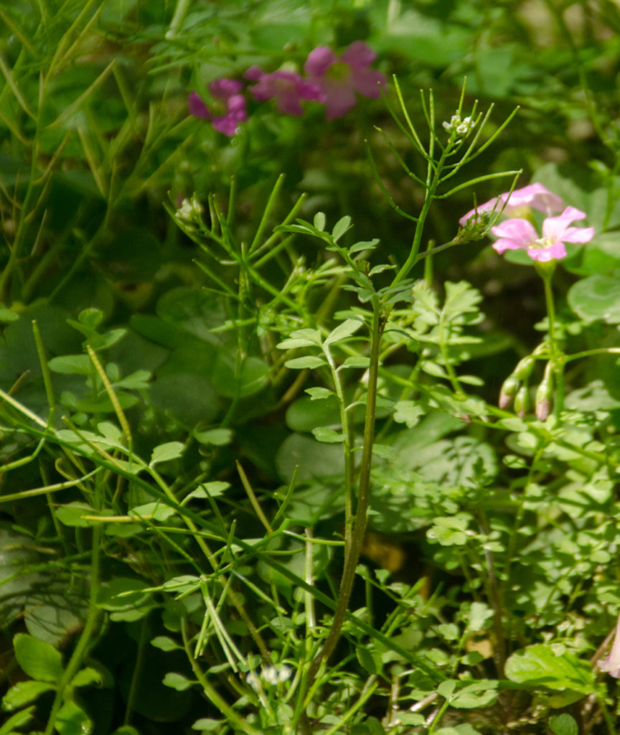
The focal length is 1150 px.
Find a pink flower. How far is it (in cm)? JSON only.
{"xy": [548, 239], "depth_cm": 21.8}
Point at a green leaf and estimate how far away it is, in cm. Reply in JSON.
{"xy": [550, 670], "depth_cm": 19.4}
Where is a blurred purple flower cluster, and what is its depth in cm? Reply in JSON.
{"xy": [295, 88], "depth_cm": 28.1}
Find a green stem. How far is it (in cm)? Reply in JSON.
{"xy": [361, 499], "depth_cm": 17.2}
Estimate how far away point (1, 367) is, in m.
0.22
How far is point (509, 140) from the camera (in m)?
0.32
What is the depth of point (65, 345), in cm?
22.8
